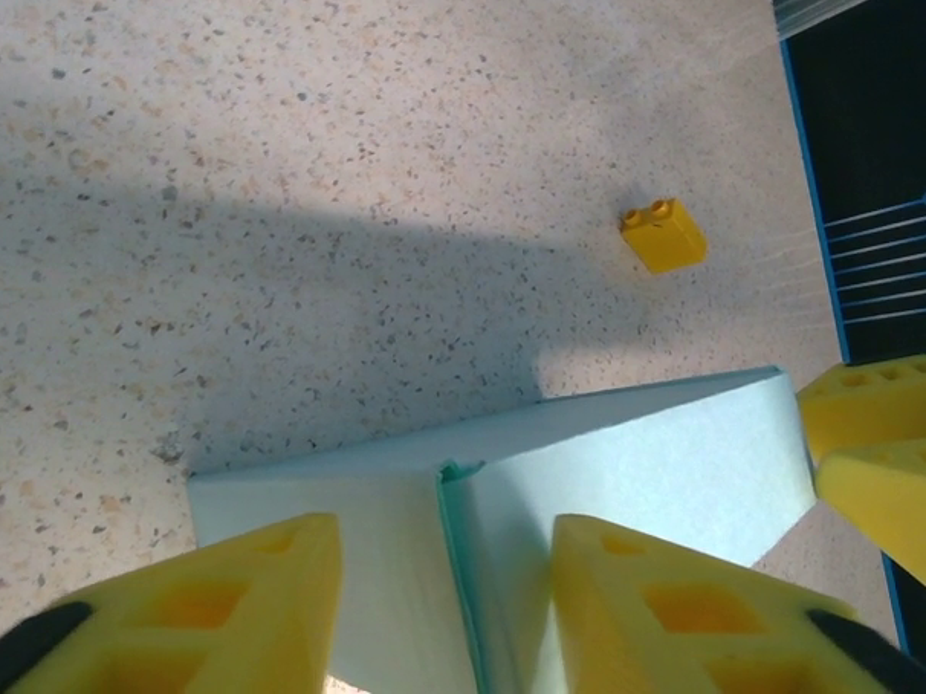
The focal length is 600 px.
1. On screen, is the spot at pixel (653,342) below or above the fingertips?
above
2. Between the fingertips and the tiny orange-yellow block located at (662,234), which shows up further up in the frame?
the tiny orange-yellow block located at (662,234)
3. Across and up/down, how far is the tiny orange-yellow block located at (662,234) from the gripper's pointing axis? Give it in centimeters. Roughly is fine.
right 12 centimeters, down 3 centimeters
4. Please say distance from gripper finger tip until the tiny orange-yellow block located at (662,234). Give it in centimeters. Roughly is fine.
27 centimeters
